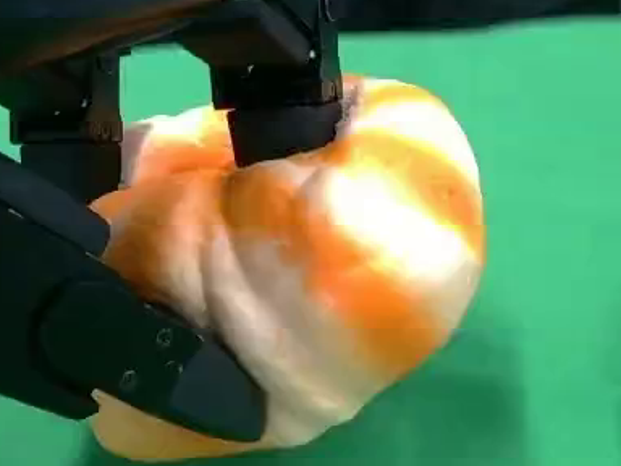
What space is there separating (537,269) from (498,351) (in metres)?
0.04

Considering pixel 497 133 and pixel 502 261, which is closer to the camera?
pixel 502 261

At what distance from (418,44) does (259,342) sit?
1.088 feet

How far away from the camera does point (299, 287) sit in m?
0.12

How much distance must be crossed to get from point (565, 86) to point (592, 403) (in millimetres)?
211

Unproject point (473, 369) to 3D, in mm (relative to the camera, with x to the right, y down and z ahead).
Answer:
(43, 36, 181)

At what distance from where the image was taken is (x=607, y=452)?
156mm

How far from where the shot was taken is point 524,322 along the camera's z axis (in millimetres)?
194

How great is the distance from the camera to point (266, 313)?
0.385ft

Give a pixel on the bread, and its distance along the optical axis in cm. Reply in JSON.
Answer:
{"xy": [316, 254], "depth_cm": 11.4}

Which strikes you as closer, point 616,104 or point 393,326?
point 393,326

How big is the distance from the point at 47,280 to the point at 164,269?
0.03 meters

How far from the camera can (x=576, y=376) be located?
0.577 ft

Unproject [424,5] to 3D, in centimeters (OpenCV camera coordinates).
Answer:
(12.1, -24.4, 67.8)

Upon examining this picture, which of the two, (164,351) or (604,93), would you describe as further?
(604,93)

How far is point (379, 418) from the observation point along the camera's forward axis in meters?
0.17

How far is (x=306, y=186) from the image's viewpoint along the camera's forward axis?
11.9 cm

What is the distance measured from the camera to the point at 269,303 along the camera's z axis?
117 millimetres
